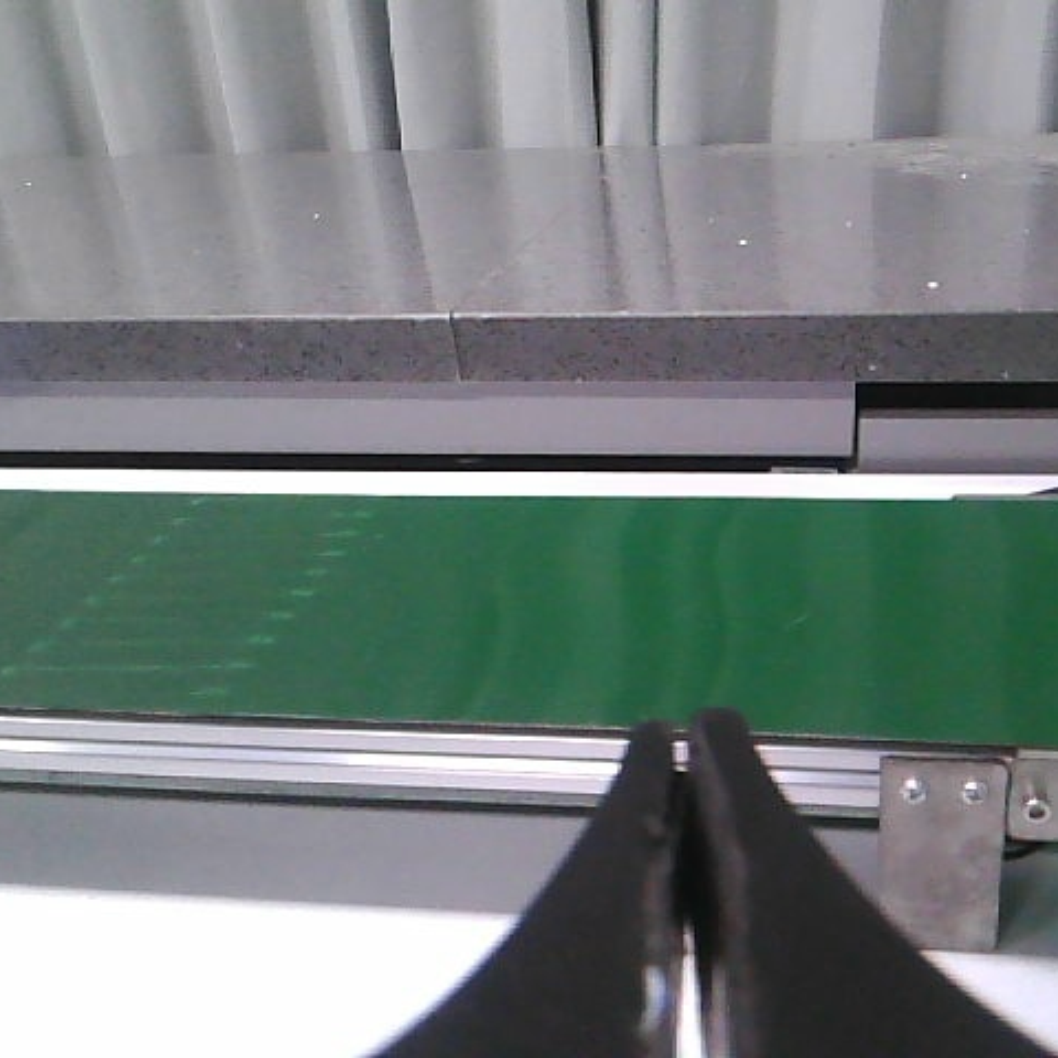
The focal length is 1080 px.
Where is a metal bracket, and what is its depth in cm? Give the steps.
Position in the image: (946, 847)
Edge pixels: (877, 848), (1002, 856)
Apparent span = √((1002 − 877)² + (856 − 848)²) = 125 px
Real span ≈ 3.4 cm
Depth = focal length × real span / apparent span = 1080 × 3.4 / 125 = 29.4 cm
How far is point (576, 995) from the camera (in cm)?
6.7
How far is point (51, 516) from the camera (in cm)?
44.8
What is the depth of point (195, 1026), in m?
0.31
